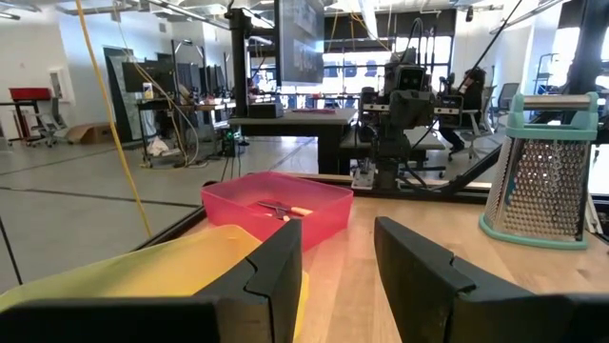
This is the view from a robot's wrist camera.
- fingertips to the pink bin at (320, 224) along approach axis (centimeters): 37
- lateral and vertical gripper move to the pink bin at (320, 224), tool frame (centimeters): right by 1 and down by 21
